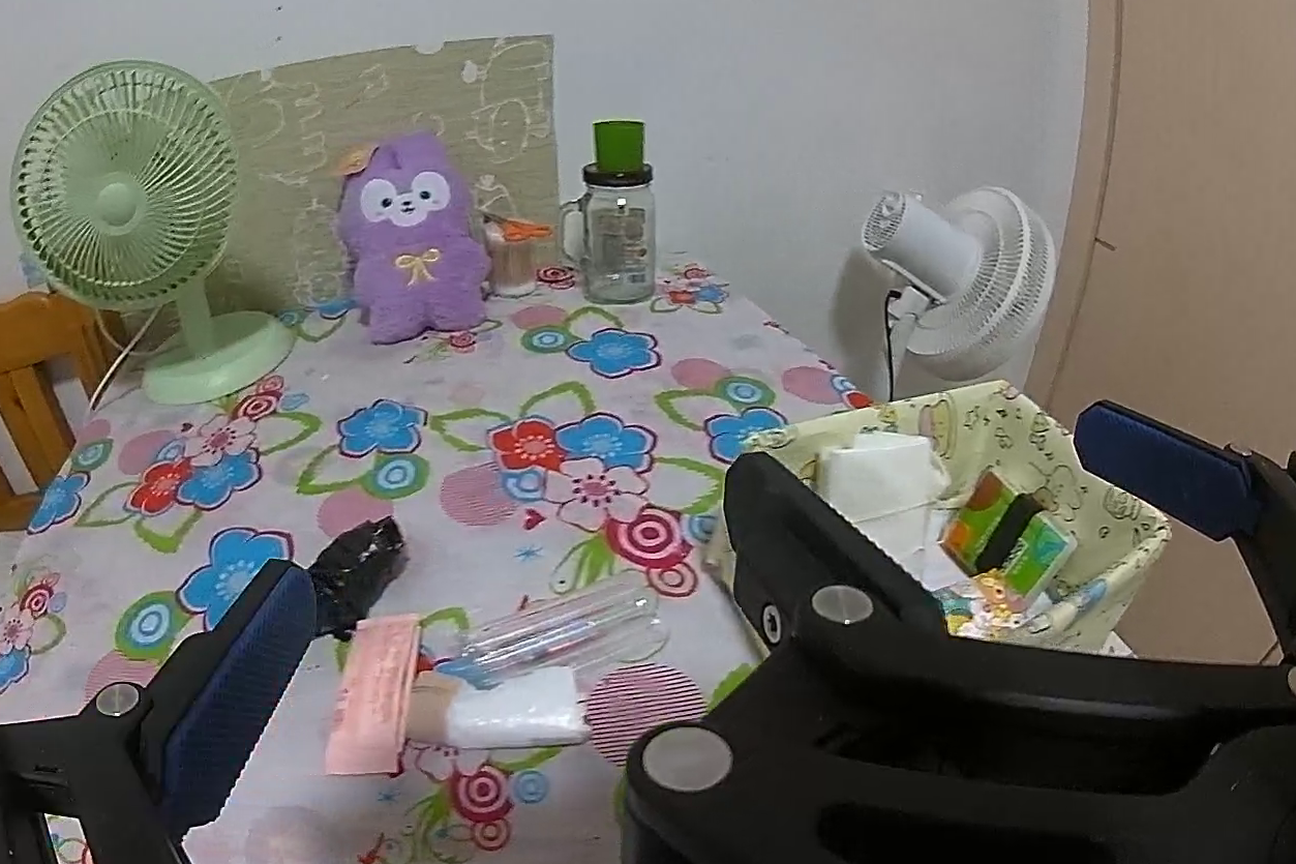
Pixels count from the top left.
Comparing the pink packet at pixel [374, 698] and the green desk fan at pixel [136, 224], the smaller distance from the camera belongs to the pink packet.
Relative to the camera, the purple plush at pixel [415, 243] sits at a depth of 60.1 cm.
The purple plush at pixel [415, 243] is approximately 13.0 cm in width.
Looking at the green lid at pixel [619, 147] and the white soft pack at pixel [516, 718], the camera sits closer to the white soft pack.
